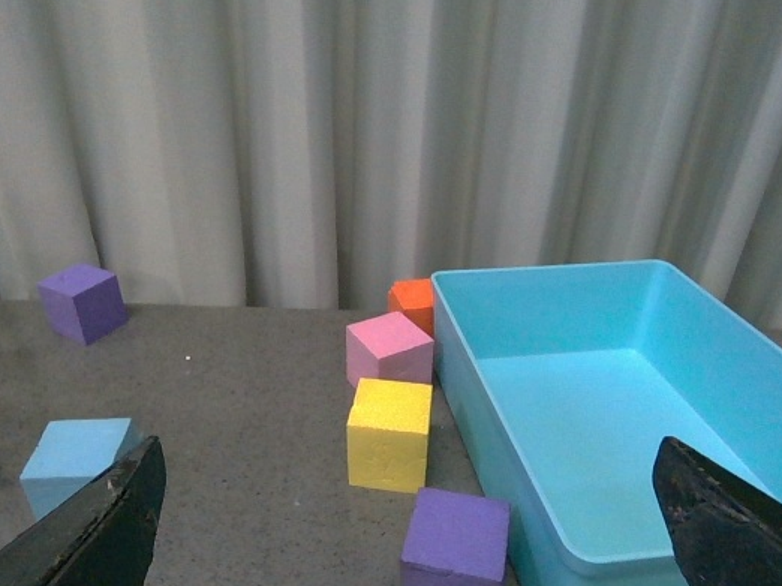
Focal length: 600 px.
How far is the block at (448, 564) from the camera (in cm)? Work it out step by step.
Physical span ≈ 5.7 cm
Edge pixels: (400, 561), (503, 569)
Span in pixels = √((503 - 400)² + (569 - 561)²) = 103 px
Depth = focal length × physical span / span in pixels = 600 × 5.7 / 103 = 33.2 cm
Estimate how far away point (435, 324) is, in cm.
56.8
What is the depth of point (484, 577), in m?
0.327
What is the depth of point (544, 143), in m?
0.617
